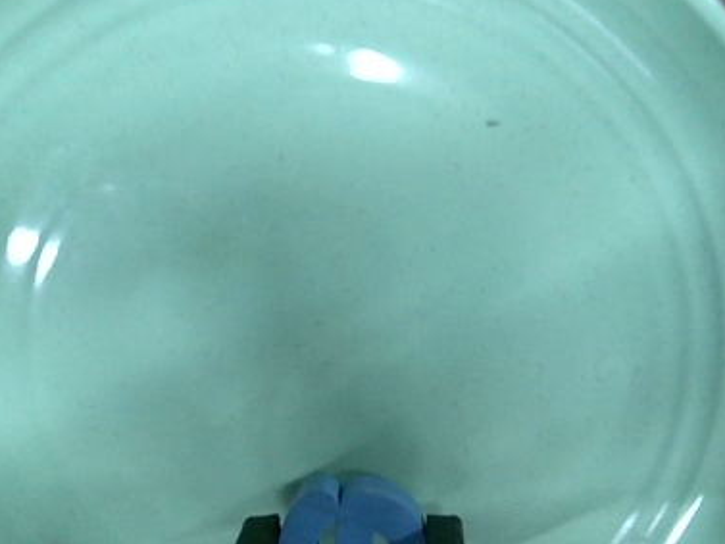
Operator: Is the camera closer to the spot at (x=575, y=185) than to the spot at (x=231, y=521)? Return a boolean.
Robot: true
Operator: What's the camera's distance to the spot at (x=414, y=418)? Report lengths in mm.
Robot: The camera is 156 mm from the spot at (x=414, y=418).
Operator: the camera and the spot at (x=335, y=339) less than 60 mm apart? Return a boolean.
Robot: false
Operator: dist the spot at (x=474, y=333) to the spot at (x=414, y=418)? Report lengths in mm.
Robot: Close to 22 mm.
Operator: Find the depth of the spot at (x=672, y=247). Report lengths in mm.
Robot: About 141 mm from the camera.
Operator: How far does the spot at (x=654, y=235) sit from the spot at (x=672, y=247)? Report lengths in mm.
Robot: It's about 4 mm.
Operator: Tell me how far it is between the spot at (x=335, y=339) and the spot at (x=575, y=185). Report lengths in mm.
Robot: It comes to 56 mm.
